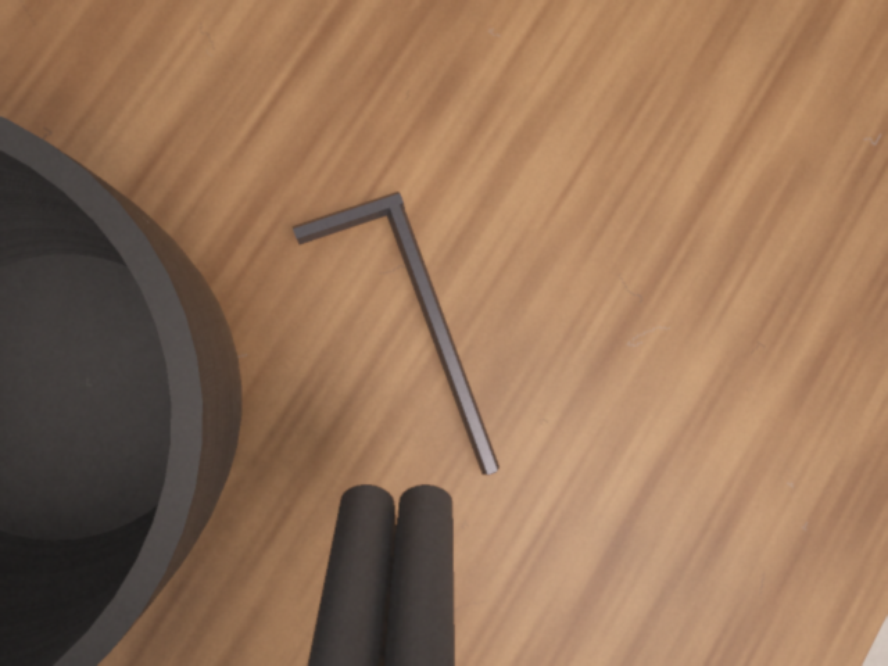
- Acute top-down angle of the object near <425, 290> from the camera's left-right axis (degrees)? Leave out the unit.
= 70
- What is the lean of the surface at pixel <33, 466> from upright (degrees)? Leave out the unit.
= 90
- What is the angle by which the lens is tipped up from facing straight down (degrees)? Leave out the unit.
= 7
